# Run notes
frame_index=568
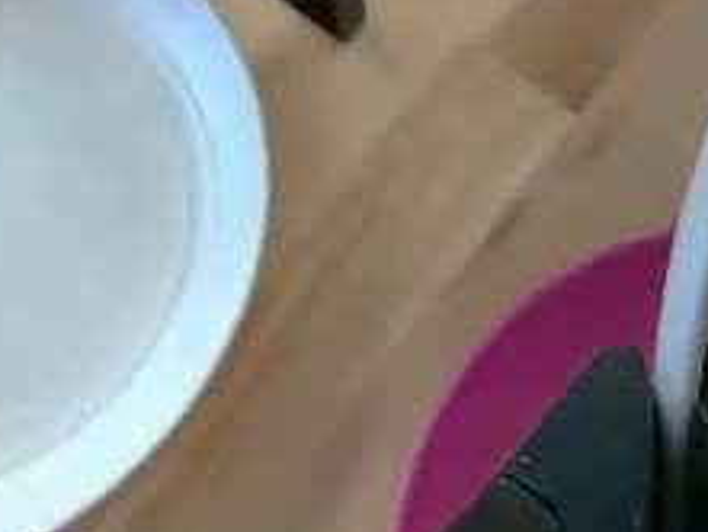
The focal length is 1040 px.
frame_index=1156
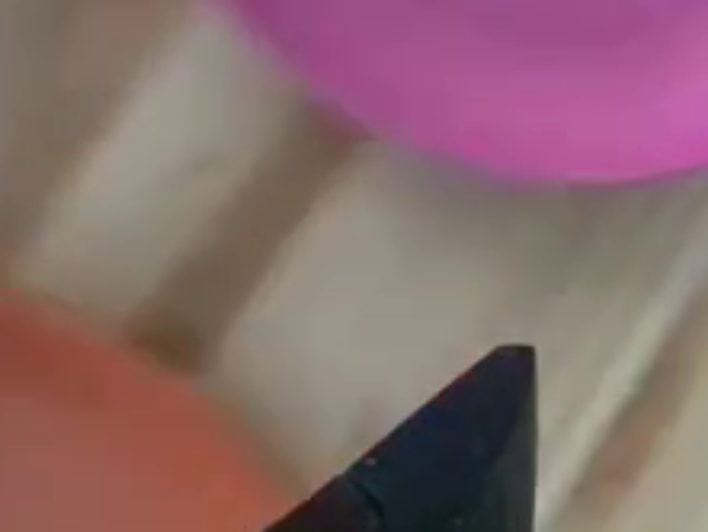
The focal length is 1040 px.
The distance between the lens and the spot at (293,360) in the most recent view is 24.0 cm.
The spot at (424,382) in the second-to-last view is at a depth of 30.5 cm.
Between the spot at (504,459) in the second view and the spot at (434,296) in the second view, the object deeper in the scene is the spot at (434,296) in the second view.
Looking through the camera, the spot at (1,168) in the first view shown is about 32.5 cm away.
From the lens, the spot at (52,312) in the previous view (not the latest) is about 31.3 cm away.
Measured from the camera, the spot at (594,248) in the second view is 24.4 cm away.
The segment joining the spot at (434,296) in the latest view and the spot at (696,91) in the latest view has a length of 7.7 cm.
